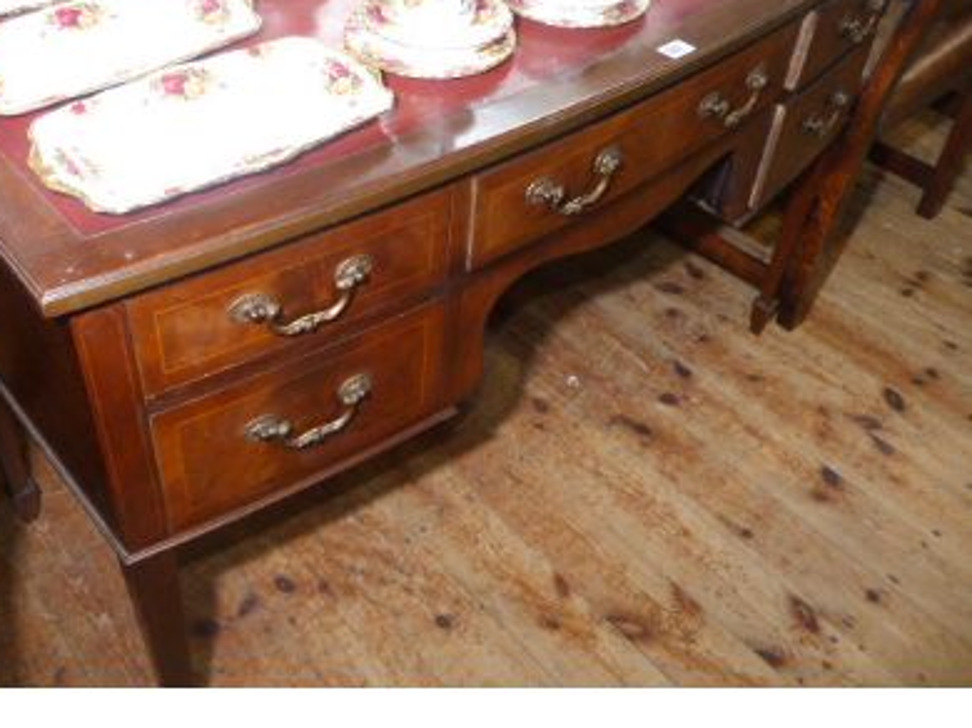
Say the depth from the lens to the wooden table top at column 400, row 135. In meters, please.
1.451 meters

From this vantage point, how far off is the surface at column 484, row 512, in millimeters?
2003 millimeters

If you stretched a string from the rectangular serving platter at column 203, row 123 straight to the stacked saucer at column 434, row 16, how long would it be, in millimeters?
255 millimeters

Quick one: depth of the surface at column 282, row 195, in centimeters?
138.1 centimeters

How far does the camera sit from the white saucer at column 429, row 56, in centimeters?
152.0 centimeters

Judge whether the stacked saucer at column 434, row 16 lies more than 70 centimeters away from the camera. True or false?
true

